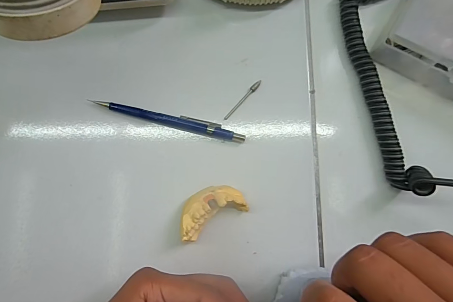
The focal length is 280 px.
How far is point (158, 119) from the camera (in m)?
0.241
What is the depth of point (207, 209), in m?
0.214
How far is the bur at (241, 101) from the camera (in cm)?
24.6
